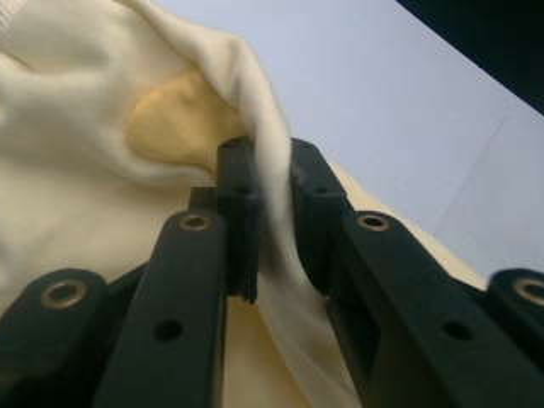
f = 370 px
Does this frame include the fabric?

yes

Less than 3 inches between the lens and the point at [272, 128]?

no

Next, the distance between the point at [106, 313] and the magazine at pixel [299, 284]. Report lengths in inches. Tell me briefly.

I'd need a view that shows the magazine, and this one doesn't.

